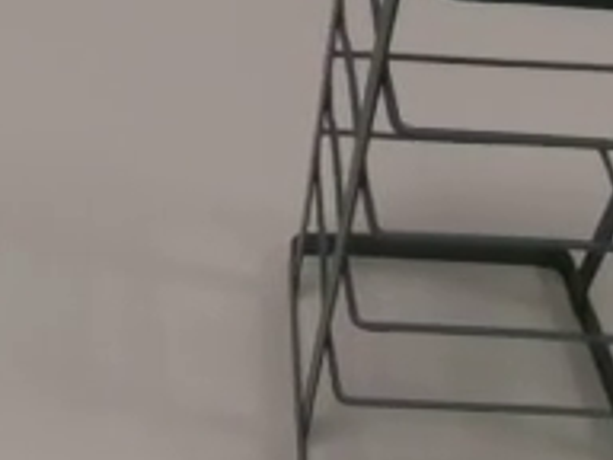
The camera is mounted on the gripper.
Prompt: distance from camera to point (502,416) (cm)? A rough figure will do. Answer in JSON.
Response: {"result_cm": 37}

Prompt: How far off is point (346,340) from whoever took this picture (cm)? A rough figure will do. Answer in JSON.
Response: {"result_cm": 39}

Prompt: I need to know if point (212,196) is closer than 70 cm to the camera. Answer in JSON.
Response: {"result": true}

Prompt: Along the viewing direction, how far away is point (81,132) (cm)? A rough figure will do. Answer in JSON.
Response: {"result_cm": 48}

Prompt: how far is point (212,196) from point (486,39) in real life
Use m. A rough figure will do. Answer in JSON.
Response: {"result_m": 0.21}

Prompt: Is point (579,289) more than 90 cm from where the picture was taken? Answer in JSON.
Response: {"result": false}

